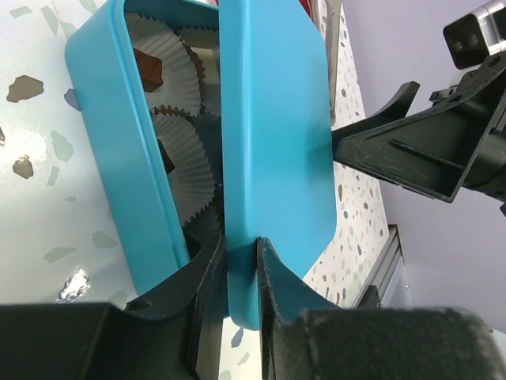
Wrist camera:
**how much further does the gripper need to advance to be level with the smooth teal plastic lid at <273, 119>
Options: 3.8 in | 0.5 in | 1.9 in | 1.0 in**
1.9 in

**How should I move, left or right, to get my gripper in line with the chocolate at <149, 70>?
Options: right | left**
left

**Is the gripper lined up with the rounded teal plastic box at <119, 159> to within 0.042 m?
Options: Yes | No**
No

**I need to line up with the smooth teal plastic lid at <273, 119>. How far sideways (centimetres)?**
1.6 cm right

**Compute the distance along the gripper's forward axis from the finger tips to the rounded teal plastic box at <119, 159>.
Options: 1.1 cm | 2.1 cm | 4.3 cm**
4.3 cm

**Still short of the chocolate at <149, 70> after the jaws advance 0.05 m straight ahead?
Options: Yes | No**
Yes

